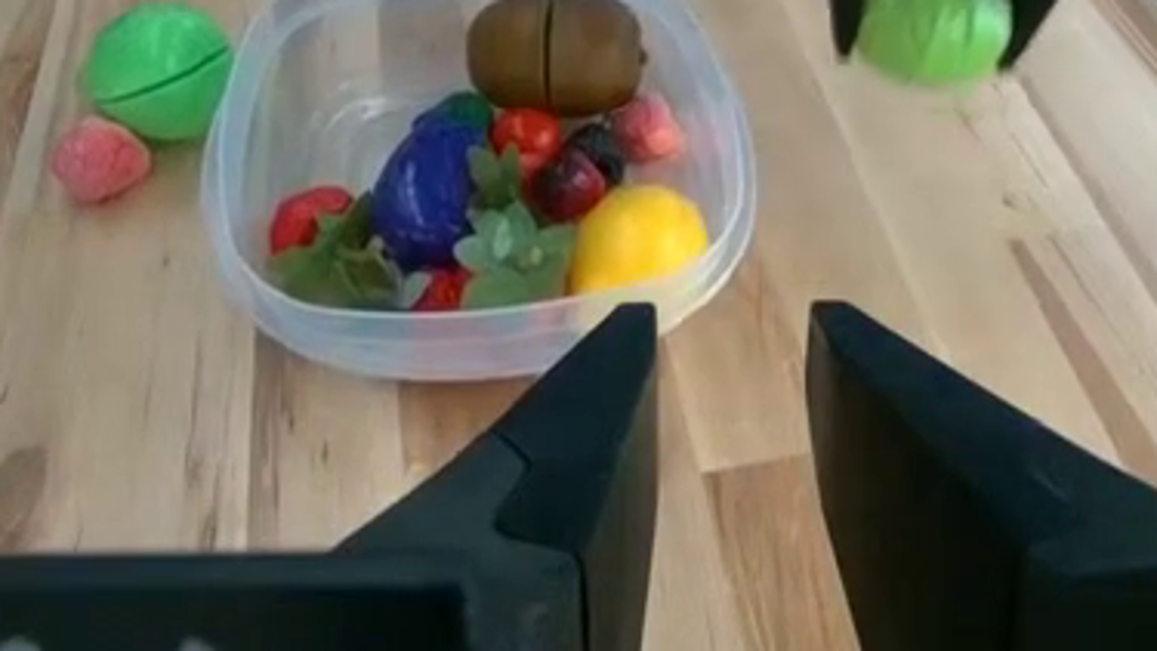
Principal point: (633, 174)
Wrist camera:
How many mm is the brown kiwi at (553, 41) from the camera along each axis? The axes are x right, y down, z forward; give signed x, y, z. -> (-34, -48, 359)
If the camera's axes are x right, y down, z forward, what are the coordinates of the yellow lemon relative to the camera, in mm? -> (-2, 17, 304)
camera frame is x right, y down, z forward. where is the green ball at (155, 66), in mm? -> (-170, -38, 344)
